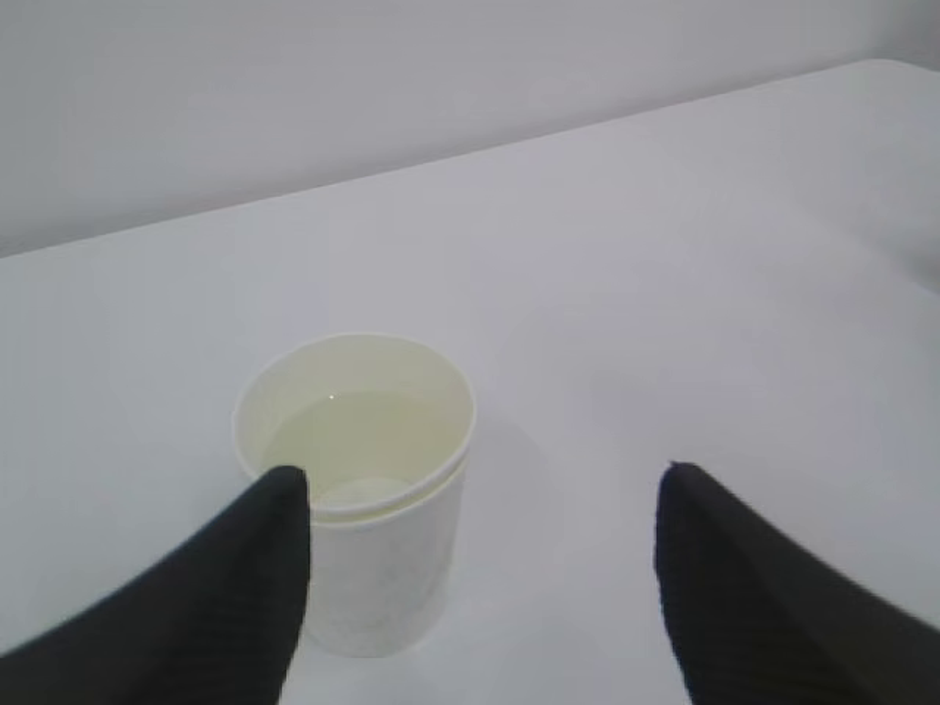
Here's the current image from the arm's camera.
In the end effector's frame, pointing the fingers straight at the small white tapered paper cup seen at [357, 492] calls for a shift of 1.9 inches to the left and 3.5 inches down.
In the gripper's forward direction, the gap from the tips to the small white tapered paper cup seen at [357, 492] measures 5.5 inches.
